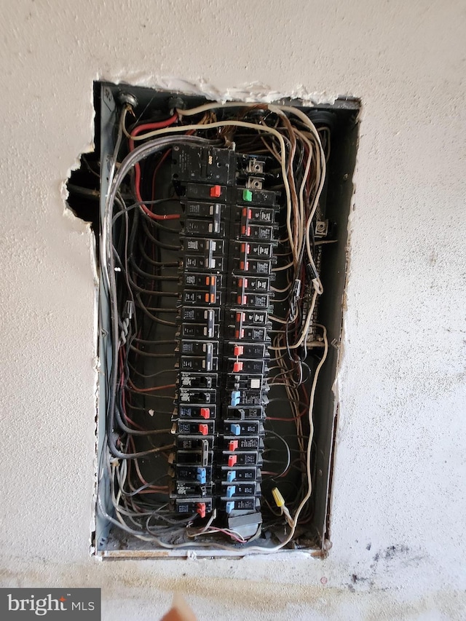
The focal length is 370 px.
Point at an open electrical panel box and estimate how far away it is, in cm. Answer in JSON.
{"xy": [216, 319], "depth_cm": 56.9}
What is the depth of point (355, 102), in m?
0.516
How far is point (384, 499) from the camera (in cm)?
57.1
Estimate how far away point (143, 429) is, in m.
0.635
